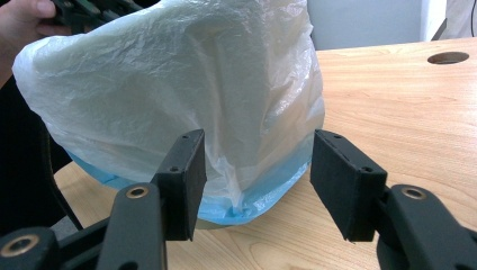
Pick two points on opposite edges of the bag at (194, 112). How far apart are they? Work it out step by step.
Real size ~ 22.6 cm
Endpoints: (37, 112), (323, 112)
Apparent size = 323 - 37 = 286 px
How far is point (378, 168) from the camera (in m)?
0.075
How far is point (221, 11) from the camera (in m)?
0.125
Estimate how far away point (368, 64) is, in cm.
45.7
